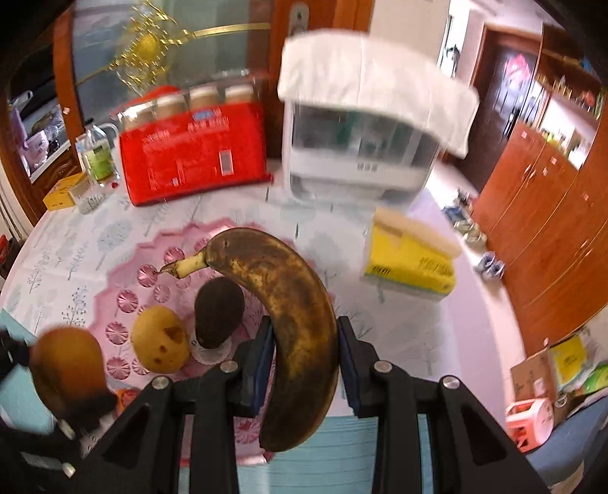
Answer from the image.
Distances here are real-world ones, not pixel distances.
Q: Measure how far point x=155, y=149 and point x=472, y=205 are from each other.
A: 2318 millimetres
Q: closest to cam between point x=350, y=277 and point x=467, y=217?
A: point x=350, y=277
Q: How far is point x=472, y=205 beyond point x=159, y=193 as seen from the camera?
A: 1343 millimetres
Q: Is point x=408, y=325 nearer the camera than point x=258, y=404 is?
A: no
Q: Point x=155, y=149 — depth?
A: 317 millimetres
